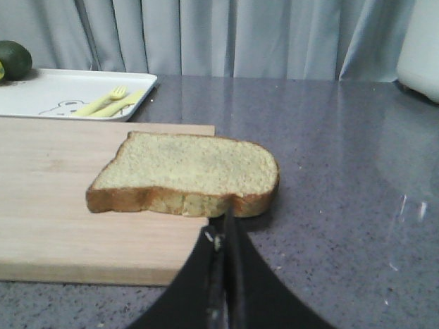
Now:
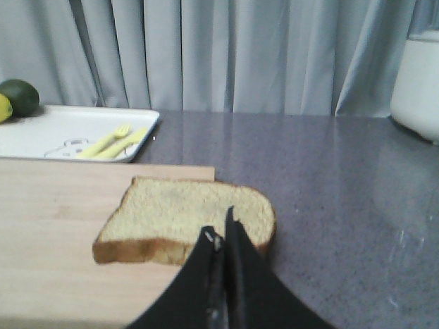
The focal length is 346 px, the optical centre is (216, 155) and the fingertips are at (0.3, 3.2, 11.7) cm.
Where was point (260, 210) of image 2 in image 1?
[263, 163]
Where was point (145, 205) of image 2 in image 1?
[141, 157]
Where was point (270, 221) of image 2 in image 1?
[273, 173]
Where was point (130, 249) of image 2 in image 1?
[126, 197]
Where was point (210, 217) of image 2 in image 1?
[210, 168]
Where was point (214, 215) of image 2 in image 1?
[214, 167]
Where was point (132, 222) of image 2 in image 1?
[128, 172]
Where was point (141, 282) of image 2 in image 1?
[137, 229]
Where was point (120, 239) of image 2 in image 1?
[115, 187]
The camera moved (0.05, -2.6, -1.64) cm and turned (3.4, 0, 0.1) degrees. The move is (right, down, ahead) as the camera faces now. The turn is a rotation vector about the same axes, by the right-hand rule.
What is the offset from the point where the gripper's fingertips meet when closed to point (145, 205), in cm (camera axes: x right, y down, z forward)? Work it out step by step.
In image 1: (141, 157)
Lens distortion: small
With the camera's turn undone = (141, 157) rotated by (-3.4, 0, -0.1) degrees = (141, 178)
Disparity in y = 178 − 205 = -27 px
Pixels from centre = 178 − 155 = 23 px
Depth = (focal length × move down − pixels from centre × move ahead) / disparity = (346 × (-2.6) − 23 × (-1.64)) / (-27) = (-899.6 − (-37.72)) / (-27) = -861.88 / (-27) = 31.9 cm
Right of the camera = (x − centre x) × depth / focal length = (145 − 216) × 31.9 / 346 = -6.5 cm
Down from the camera = (y − centre y) × depth / focal length = (205 − 155) × 31.9 / 346 = 4.6 cm
From the fingertips = (right, down, depth) − fingertips = (-6.5, 4.6, 31.9) − (0.3, 3.2, 11.7) = (-6.8, 1.4, 20.2) cm
If I closed now, would that point be between the fingertips? no
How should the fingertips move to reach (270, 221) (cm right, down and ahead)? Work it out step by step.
In image 1: (273, 173)
Lens distortion: small
With the camera's turn undone = (273, 173) rotated by (-3.4, 0, -0.1) degrees = (273, 194)
Disparity in y = 194 − 221 = -27 px
Pixels from centre = 194 − 155 = 39 px
Depth = (focal length × move down − pixels from centre × move ahead) / disparity = (346 × (-2.6) − 39 × (-1.64)) / (-27) = (-899.6 − (-63.96)) / (-27) = -835.64 / (-27) = 30.9 cm
Right of the camera = (x − centre x) × depth / focal length = (270 − 216) × 30.9 / 346 = 4.8 cm
Down from the camera = (y − centre y) × depth / focal length = (221 − 155) × 30.9 / 346 = 5.9 cm
From the fingertips = (right, down, depth) − fingertips = (4.8, 5.9, 30.9) − (0.3, 3.2, 11.7) = (4.5, 2.7, 19.2) cm
If I closed now, would that point be between the fingertips? no
